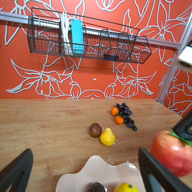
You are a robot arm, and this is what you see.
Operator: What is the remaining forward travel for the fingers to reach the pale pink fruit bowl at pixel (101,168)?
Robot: 10.6 cm.
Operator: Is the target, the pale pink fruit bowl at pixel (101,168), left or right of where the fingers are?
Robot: Right.
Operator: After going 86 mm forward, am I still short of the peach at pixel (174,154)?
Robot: Nope.
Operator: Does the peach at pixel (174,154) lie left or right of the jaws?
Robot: Right.
